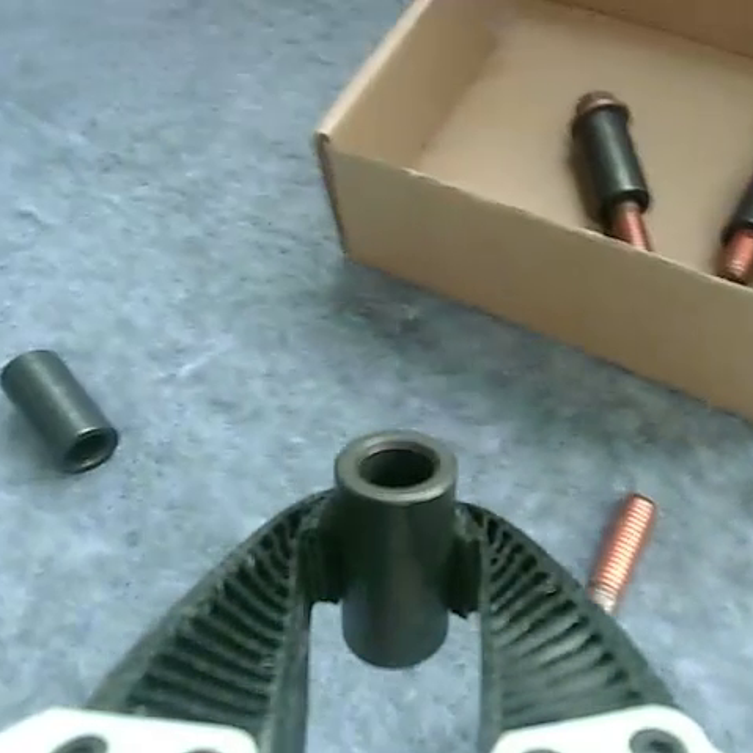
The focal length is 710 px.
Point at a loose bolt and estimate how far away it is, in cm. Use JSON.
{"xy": [621, 550], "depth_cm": 17.7}
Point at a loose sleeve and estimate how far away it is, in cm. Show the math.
Location: (62, 412)
Endpoints: (21, 354), (97, 466)
Apparent size = sqrt((97 - 21)^2 + (466 - 354)^2) = 135 px
Real size ≈ 3.8 cm
Distance = focal length * real size / apparent size = 710 * 3.8 / 135 = 20.0 cm
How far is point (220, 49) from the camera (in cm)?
28.4
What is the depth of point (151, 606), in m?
0.18
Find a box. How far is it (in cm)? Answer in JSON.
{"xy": [547, 283], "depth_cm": 19.4}
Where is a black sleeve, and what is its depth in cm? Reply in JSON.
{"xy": [393, 543], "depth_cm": 10.3}
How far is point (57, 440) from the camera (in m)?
0.19
